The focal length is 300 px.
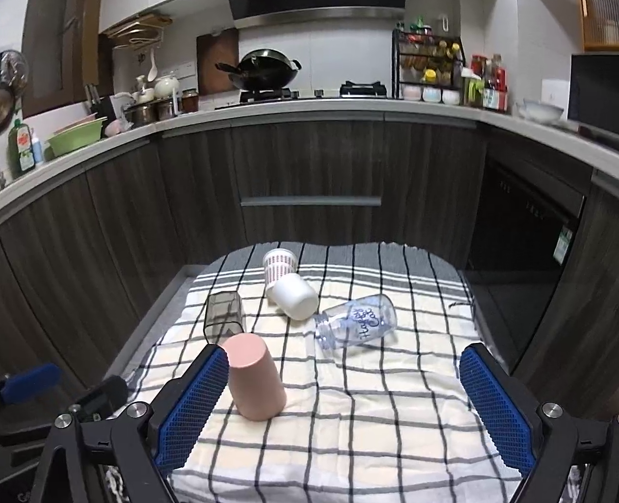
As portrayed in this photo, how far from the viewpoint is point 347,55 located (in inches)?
53.55

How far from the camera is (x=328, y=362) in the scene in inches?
17.30

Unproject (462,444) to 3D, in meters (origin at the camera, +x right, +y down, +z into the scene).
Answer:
(0.186, 0.244, 0.283)

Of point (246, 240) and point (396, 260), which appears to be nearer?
point (396, 260)

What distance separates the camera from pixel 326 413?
1.173ft

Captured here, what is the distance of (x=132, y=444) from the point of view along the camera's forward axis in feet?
0.18

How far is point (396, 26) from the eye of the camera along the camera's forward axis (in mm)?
1217

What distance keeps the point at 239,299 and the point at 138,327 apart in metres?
0.89

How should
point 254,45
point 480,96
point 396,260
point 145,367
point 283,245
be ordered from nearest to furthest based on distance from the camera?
1. point 145,367
2. point 396,260
3. point 283,245
4. point 480,96
5. point 254,45

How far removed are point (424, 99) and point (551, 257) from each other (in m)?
0.95

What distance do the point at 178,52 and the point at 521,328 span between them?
2172 millimetres

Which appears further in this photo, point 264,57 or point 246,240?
point 246,240

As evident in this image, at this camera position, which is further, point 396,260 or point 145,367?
point 396,260

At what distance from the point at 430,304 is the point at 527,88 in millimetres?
1073

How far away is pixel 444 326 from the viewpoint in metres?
0.48

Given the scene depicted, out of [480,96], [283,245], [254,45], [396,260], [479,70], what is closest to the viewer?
[396,260]

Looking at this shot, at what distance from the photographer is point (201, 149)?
3.850 feet

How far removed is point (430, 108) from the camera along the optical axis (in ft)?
3.07

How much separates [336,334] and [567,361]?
548 mm

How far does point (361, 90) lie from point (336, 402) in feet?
3.94

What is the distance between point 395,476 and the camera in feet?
0.87

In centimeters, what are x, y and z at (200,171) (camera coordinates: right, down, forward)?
(-48.7, -34.9, 122.9)

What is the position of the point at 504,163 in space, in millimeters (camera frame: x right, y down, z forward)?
(639, -303, 813)
